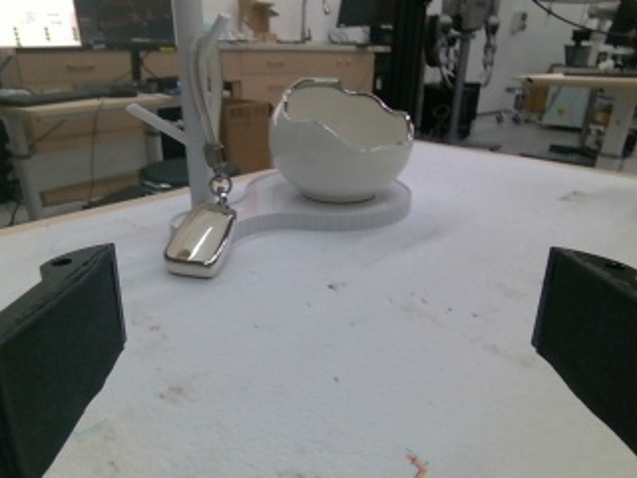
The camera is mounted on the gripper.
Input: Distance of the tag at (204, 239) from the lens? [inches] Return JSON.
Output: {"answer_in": 12.2}
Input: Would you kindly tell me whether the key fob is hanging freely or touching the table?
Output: Hanging from its strap
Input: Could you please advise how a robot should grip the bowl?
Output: Gently, as it may be fragile
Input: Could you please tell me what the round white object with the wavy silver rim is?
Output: It is a white bowl with an uneven, silver-coloured rim.
